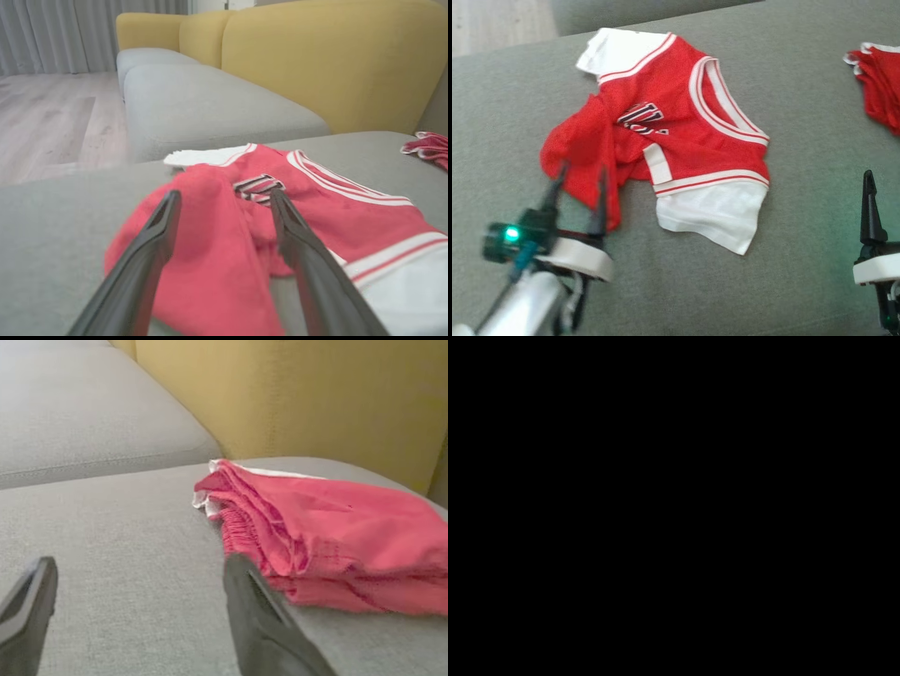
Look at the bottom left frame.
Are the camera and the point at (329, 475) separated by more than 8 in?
yes
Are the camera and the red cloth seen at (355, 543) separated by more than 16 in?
no
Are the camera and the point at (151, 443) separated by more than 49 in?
no
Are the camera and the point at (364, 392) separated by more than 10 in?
yes
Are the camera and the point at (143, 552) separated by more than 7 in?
yes
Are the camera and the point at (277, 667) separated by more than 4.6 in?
no
